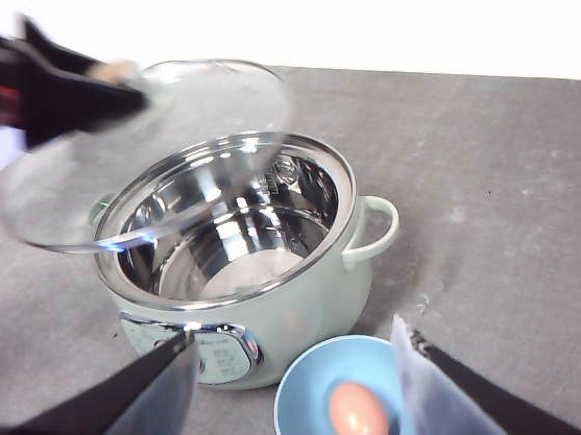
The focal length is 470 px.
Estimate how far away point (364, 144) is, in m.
0.69
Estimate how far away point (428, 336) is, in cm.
44.3
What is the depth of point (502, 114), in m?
0.68
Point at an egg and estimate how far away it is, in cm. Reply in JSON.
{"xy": [359, 418], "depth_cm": 35.9}
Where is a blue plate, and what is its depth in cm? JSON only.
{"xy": [307, 391], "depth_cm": 38.8}
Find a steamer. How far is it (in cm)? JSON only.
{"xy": [271, 303], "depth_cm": 34.8}
